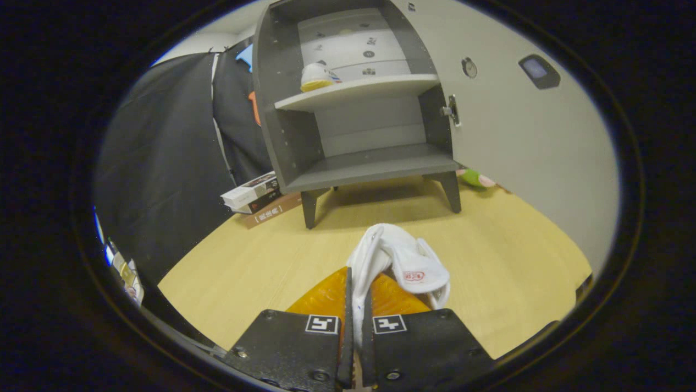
Tell me if pixel <274, 276> is nearer to the camera than 20 centimeters.
A: No
B: Yes
-> A
Pixel <465, 137> from the desk at pixel <261, 267>, distance?
A: 46.3 centimeters
B: 98.1 centimeters
C: 207.8 centimeters
-> A
What depth does the camera see pixel <238, 183> at?
A: 88.1 centimeters
B: 140.7 centimeters
-> A
how far away is the metal hinge at pixel <451, 109> from the camera in this shot
A: 39.5 centimeters
B: 22.9 centimeters
-> B
I'm trying to figure out how much farther back pixel <244, 280> is than pixel <465, 137>. Any idea?
A: 2.4 centimeters
B: 1.2 centimeters
C: 4.7 centimeters
-> C
Say the depth of the shoe cabinet at pixel <305, 140>.
A: 82.7 centimeters
B: 45.8 centimeters
-> B
